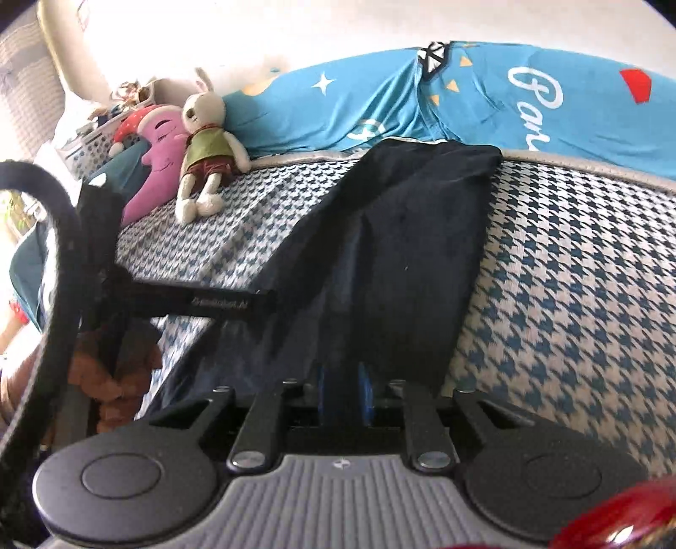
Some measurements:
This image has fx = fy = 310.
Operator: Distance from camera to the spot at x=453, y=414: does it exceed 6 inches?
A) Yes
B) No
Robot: B
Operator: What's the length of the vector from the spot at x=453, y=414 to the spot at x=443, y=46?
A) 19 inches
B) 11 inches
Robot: A
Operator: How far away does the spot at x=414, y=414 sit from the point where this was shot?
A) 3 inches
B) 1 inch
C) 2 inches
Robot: A
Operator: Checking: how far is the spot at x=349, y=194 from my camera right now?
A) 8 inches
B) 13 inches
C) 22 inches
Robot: B
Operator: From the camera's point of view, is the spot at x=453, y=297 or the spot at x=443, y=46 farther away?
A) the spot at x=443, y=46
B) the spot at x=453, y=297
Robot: A
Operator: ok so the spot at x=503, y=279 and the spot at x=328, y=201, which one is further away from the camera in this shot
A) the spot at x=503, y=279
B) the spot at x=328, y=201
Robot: B
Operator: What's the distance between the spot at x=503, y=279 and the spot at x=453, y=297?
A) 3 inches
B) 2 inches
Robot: B
